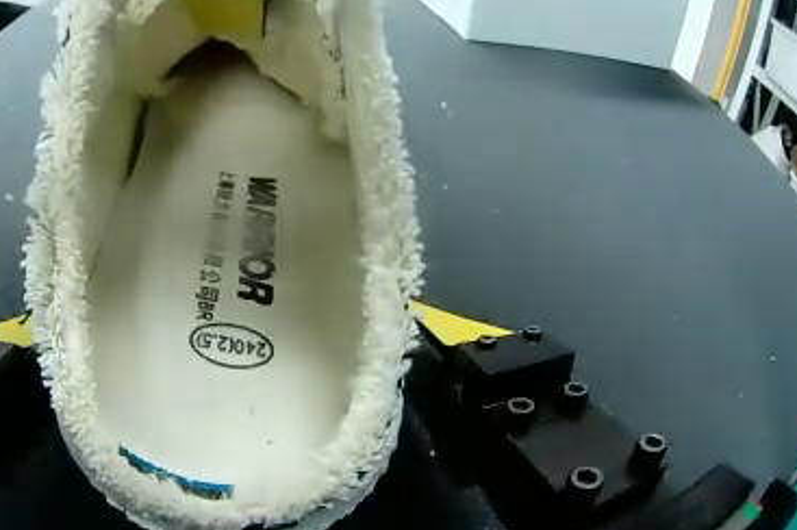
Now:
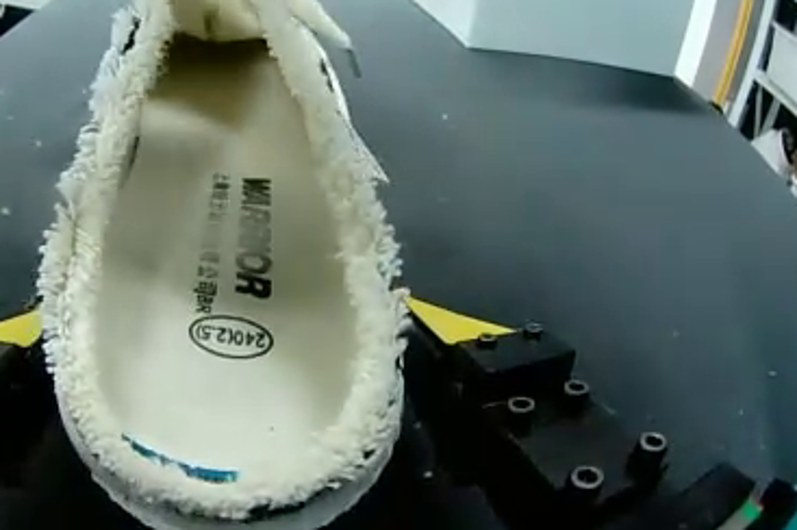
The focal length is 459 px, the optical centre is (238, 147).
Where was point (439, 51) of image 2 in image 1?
[438, 43]
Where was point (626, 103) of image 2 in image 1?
[626, 96]
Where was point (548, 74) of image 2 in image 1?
[548, 68]
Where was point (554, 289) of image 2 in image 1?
[556, 280]
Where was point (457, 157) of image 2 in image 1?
[457, 149]
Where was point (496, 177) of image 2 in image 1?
[496, 168]
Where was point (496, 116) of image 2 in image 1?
[496, 108]
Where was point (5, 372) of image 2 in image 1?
on the gripper
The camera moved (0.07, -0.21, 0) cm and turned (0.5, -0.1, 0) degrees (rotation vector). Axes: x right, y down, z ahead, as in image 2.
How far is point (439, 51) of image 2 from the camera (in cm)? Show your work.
In image 1: (438, 43)
Lens distortion: too large to triangulate
Depth ≈ 31.0 cm
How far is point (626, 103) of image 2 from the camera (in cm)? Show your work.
In image 1: (626, 96)
Lens distortion: too large to triangulate
Depth ≈ 25.9 cm
